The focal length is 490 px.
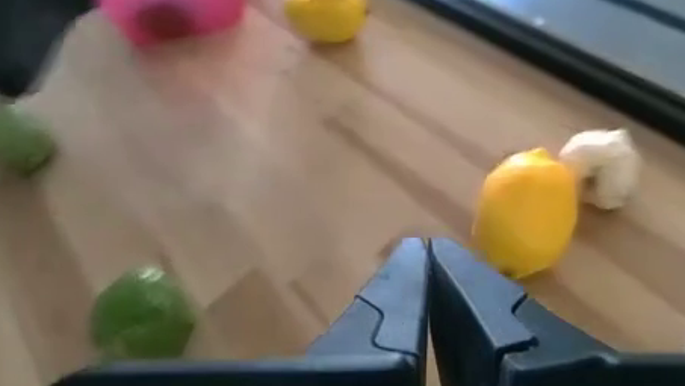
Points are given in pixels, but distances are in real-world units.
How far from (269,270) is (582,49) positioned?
0.258m

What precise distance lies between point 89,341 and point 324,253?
0.137 metres

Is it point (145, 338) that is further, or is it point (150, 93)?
point (150, 93)

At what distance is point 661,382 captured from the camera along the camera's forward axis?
3.4 cm

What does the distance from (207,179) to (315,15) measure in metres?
0.150

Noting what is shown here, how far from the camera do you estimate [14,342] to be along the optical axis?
0.975 ft

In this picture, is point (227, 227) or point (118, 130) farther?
point (118, 130)

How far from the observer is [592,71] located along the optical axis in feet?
1.032

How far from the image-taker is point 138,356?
244 millimetres

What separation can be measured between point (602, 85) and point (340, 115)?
18.0cm

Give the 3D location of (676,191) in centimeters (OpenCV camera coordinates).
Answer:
(19.3, -0.1, 26.7)

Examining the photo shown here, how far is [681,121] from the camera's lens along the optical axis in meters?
0.280

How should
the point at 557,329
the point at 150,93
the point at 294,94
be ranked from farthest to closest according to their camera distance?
1. the point at 150,93
2. the point at 294,94
3. the point at 557,329

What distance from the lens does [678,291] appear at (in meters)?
0.235

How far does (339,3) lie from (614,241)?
0.838ft

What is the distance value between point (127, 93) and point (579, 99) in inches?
13.88

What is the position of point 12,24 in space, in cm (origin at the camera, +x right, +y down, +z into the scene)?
(-9.9, -5.1, 15.4)

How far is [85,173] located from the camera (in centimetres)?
37.0

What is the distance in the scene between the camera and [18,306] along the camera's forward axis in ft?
1.022

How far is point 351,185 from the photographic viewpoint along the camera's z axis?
1.038 feet

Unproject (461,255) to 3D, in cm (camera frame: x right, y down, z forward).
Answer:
(2.3, 1.2, 9.3)

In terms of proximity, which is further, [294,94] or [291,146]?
[294,94]

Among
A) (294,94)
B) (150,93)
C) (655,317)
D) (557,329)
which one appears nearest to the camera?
(557,329)
